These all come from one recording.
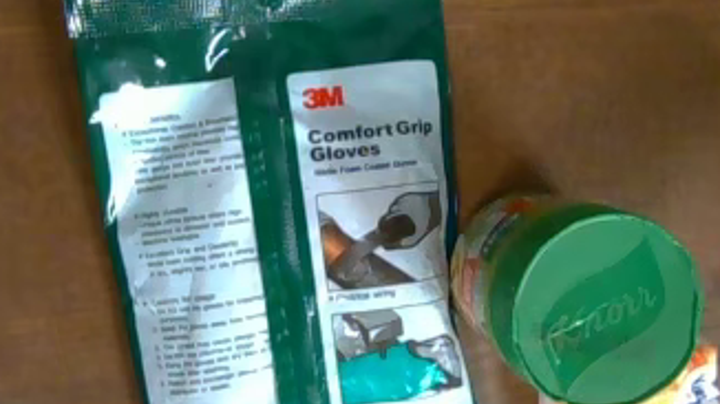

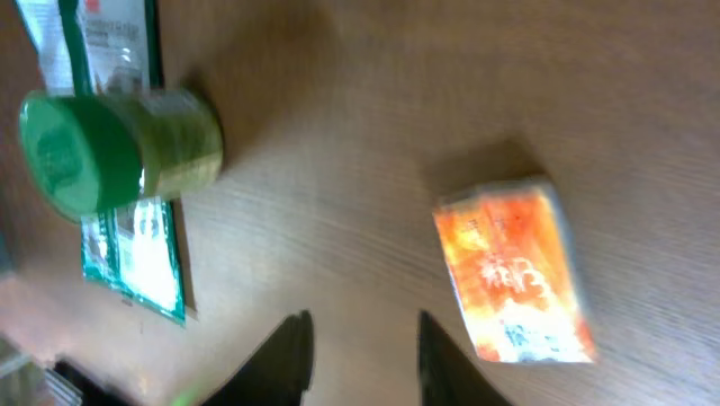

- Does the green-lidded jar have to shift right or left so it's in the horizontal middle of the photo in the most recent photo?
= right
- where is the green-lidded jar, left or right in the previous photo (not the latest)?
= right
